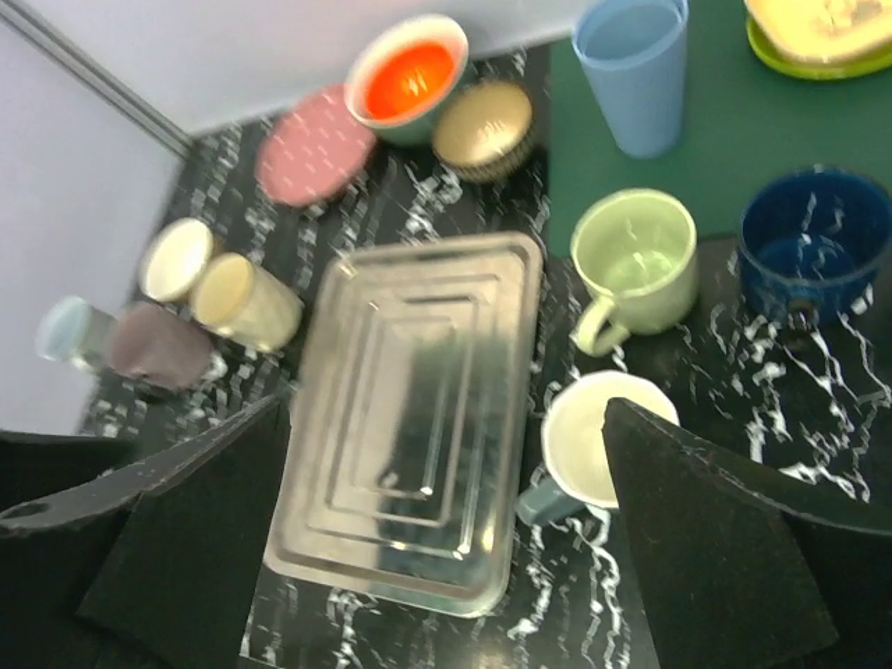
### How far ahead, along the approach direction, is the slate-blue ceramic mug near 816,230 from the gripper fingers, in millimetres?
That'd be 233 mm.

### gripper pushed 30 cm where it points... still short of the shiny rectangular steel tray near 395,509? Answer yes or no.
No

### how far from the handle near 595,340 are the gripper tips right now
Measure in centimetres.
About 30.2 cm straight-line.

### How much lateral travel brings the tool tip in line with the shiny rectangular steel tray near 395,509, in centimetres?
4.9 cm to the left, approximately.

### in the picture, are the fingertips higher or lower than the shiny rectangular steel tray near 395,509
The fingertips are higher in the picture.

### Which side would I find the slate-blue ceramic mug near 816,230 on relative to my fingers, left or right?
I'd say right.

